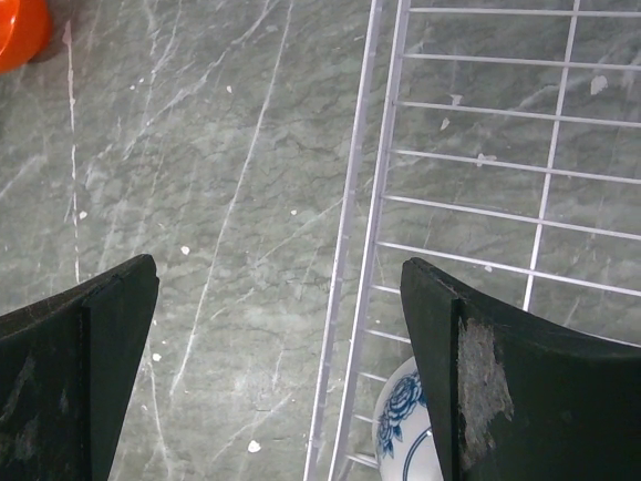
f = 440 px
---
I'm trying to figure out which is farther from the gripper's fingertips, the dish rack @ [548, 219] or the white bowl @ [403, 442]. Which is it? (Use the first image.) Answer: dish rack
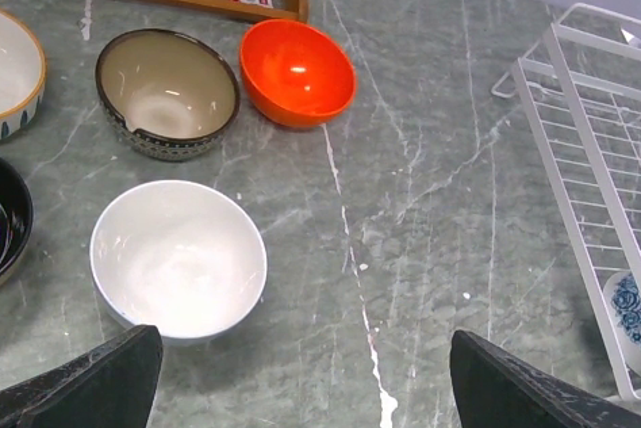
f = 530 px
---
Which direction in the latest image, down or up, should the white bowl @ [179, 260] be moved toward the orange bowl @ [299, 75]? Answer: up
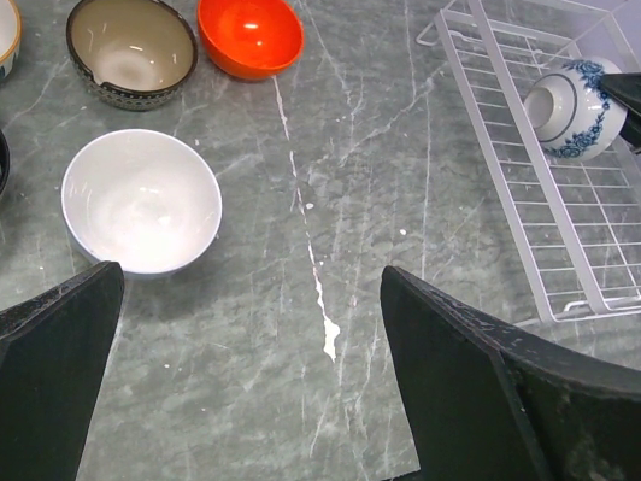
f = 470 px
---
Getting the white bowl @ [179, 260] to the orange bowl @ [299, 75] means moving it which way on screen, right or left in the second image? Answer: right
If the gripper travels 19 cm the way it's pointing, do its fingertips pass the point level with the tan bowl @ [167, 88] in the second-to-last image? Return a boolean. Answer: False
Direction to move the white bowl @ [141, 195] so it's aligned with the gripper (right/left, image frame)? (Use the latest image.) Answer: right
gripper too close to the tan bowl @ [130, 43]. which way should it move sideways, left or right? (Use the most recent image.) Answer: right
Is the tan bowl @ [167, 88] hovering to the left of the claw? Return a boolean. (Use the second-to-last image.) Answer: True
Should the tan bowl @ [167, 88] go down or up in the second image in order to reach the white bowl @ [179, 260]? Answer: down
